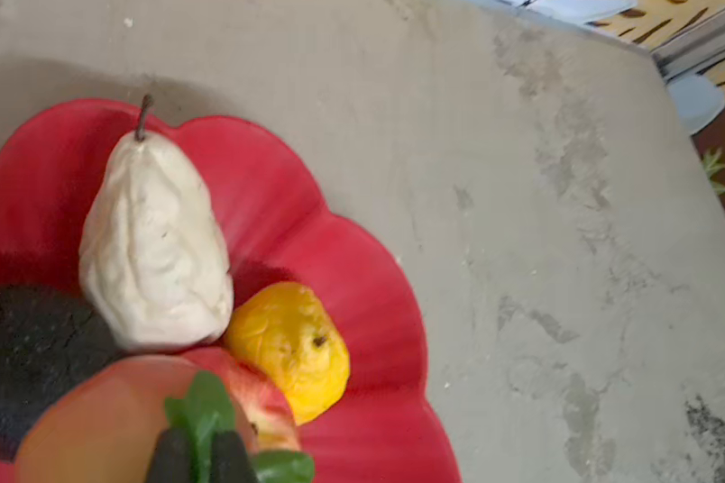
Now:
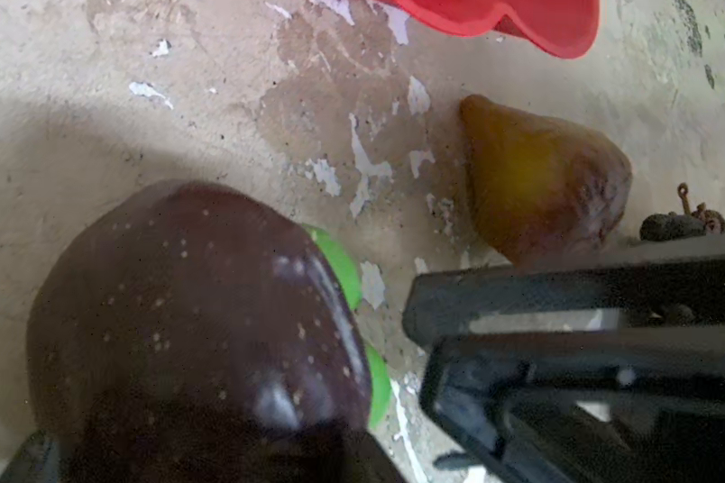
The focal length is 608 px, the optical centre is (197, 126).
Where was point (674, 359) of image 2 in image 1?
out of view
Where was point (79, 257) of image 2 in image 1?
out of view
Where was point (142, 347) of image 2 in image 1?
out of view
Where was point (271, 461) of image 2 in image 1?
out of view
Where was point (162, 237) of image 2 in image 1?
out of view
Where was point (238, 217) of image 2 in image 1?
out of view
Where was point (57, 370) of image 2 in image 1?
out of view
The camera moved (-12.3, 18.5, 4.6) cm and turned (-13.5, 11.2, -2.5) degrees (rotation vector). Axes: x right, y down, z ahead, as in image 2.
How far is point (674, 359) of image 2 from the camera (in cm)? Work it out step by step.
In image 1: out of view, so can't triangulate
Estimated depth ≈ 10.2 cm
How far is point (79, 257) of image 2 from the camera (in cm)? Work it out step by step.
In image 1: out of view, so can't triangulate
Estimated depth ≈ 9.9 cm
